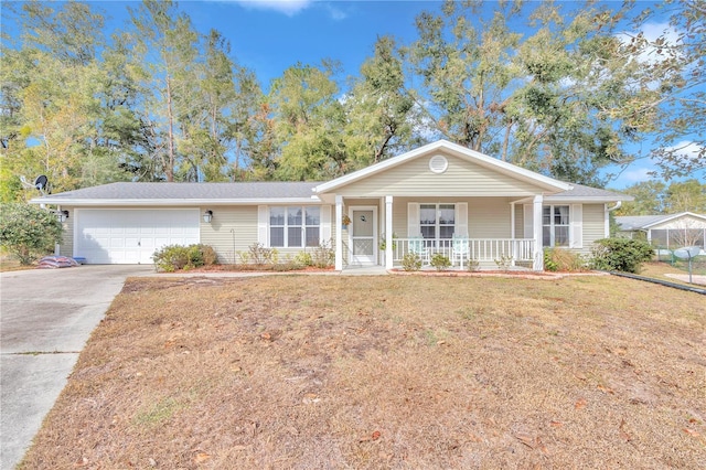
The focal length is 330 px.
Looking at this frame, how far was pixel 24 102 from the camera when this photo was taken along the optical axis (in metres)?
18.0

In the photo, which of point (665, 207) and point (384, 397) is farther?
point (665, 207)

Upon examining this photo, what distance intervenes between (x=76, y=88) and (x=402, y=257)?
75.3 ft

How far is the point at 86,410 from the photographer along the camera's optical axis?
2.67m

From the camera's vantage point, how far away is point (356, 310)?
552cm

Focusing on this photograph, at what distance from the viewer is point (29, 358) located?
366 cm

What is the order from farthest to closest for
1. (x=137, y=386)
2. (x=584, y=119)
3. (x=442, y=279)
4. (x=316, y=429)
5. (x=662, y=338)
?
(x=584, y=119), (x=442, y=279), (x=662, y=338), (x=137, y=386), (x=316, y=429)

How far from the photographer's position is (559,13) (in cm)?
1784

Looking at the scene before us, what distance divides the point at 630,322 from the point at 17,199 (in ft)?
74.8

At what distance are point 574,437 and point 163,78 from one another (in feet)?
85.8

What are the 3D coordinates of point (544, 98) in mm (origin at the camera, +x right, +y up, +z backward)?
(9907, 7052, -17062)

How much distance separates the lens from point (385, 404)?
2717 mm

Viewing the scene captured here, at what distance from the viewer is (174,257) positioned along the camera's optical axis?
1064 centimetres

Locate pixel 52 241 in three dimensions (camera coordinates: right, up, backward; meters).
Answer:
(-10.77, -0.22, -11.80)

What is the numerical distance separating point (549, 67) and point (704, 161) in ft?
46.5

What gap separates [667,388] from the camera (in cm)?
302

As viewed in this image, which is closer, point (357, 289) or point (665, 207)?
point (357, 289)

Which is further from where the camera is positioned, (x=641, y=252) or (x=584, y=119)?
(x=584, y=119)

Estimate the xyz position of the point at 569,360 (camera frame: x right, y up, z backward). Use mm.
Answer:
(2367, -1367, -3600)

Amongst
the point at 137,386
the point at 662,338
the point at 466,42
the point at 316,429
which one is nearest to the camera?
the point at 316,429

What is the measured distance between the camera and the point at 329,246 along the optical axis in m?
12.0

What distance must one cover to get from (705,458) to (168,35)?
26983 millimetres

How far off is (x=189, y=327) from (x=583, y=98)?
796 inches
